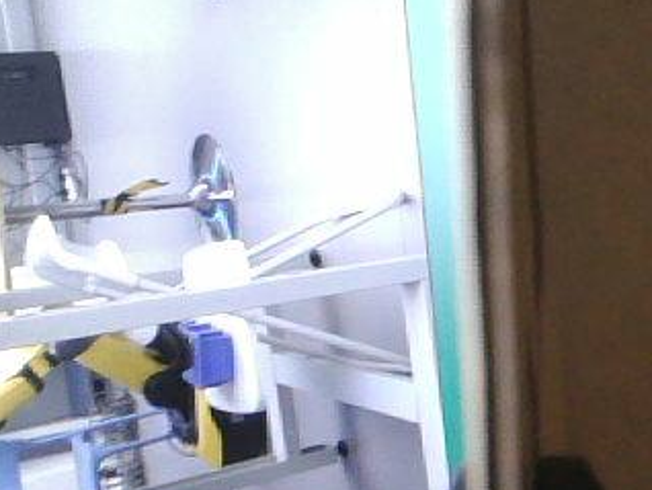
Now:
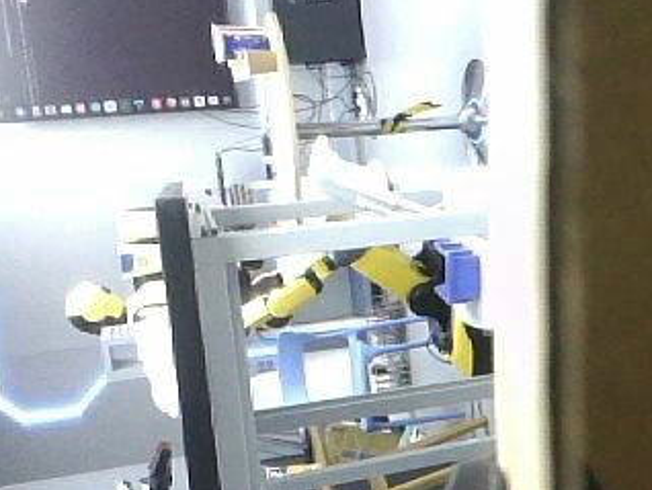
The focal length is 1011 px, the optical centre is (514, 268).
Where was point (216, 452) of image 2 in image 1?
out of view
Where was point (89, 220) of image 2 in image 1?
out of view
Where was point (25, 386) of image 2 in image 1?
out of view
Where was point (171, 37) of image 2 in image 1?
out of view
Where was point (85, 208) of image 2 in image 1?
out of view
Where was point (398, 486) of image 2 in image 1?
out of view
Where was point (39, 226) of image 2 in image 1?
out of view
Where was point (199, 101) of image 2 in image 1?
out of view
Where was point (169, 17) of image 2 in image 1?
out of view
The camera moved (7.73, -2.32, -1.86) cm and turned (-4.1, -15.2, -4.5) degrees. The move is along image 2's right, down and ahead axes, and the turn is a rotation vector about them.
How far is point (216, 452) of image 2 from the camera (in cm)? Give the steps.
In image 1: out of view, so can't triangulate
Depth by eye ~ 236.3 cm
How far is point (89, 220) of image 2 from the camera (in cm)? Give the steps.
In image 1: out of view, so can't triangulate
Depth by eye ~ 541.6 cm
